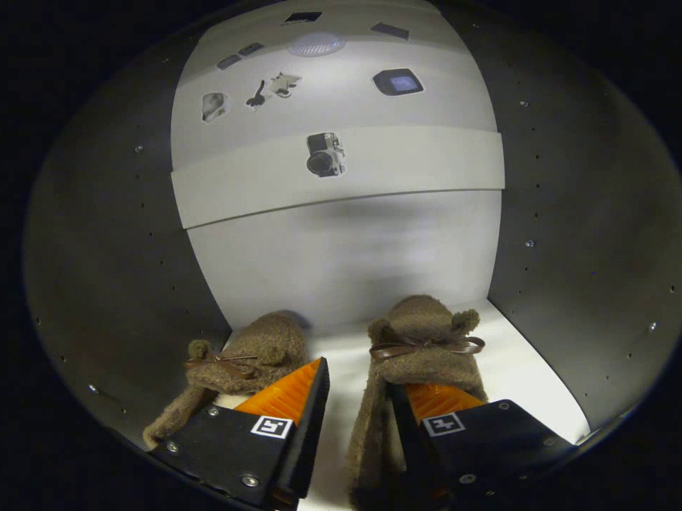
measured depth of the white shelf at (519, 369) (meters)	0.14
the spot at pixel (391, 155) distance from viewpoint (meters)	0.18
farther one between the spot at pixel (366, 258) and the spot at pixel (218, 382)	spot at pixel (366, 258)
dist the white shelf at (519, 369) to the spot at pixel (246, 390) (meters)	0.23
measured depth of the spot at pixel (204, 313) (meters)	0.21
the spot at pixel (366, 258) to the spot at pixel (281, 282) dist (meters)	0.09
